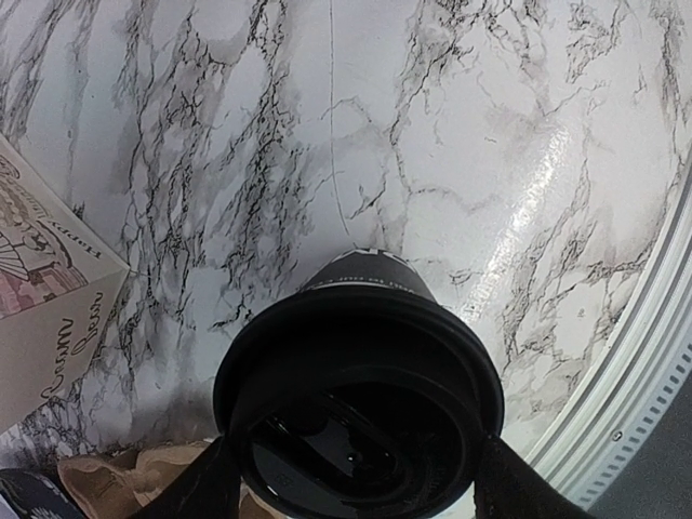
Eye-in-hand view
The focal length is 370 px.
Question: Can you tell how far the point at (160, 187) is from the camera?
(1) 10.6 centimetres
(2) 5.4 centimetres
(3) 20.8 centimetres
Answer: 3

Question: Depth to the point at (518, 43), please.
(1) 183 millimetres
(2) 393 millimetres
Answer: 1

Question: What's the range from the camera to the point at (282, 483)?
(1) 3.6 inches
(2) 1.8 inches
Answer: 1

